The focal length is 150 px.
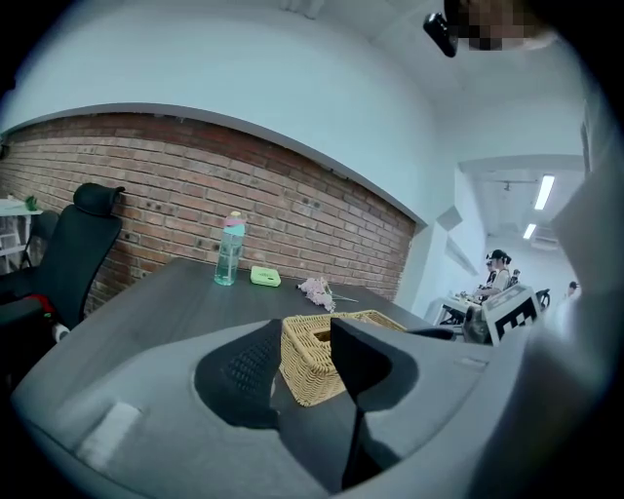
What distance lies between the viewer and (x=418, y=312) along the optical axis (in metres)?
1.164

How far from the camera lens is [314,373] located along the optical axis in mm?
156

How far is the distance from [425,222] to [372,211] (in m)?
0.573

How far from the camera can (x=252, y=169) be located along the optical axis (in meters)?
0.661

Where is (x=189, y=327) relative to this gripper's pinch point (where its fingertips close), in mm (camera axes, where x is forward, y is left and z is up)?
(134, 267, -124)

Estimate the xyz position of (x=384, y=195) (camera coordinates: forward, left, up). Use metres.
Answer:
(0.889, -0.504, 0.341)

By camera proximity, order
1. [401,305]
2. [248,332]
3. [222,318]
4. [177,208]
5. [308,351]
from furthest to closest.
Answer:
[401,305], [177,208], [222,318], [308,351], [248,332]

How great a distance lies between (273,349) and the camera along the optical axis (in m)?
0.095

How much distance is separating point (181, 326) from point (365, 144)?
3.609 feet

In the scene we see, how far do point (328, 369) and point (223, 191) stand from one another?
77.2 centimetres

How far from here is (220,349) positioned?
63mm

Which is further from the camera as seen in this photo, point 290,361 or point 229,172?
point 229,172

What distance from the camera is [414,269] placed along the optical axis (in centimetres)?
116.0

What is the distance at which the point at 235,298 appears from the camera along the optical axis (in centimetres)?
43.3

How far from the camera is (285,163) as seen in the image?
0.717 metres

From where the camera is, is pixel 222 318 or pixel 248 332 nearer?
pixel 248 332

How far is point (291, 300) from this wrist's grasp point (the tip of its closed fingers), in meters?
0.466

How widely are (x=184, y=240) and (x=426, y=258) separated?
5.600 ft

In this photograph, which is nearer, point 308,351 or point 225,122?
point 308,351

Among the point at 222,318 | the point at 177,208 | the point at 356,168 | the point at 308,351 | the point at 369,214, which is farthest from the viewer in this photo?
the point at 369,214

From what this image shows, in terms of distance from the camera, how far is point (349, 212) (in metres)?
0.915

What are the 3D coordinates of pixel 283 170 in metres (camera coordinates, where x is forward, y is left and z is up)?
(0.720, 0.136, 0.404)

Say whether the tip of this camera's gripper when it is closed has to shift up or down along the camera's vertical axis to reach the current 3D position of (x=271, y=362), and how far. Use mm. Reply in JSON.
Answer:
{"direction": "down", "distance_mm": 33}

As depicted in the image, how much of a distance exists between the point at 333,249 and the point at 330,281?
207 millimetres

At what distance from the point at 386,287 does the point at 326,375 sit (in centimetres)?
123.9

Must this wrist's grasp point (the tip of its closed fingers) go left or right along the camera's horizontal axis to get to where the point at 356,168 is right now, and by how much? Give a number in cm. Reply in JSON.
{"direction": "right", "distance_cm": 25.2}

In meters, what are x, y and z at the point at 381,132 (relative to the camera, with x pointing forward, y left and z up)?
(0.770, -0.481, 0.759)
